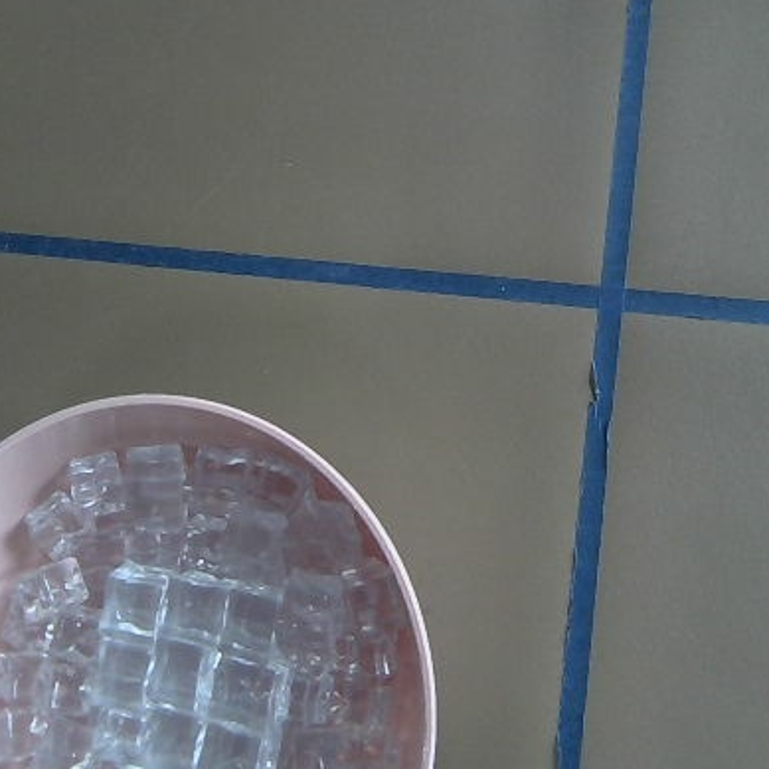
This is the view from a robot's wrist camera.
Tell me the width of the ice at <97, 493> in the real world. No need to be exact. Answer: 2 centimeters
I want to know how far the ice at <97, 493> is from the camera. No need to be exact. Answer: 36 centimeters
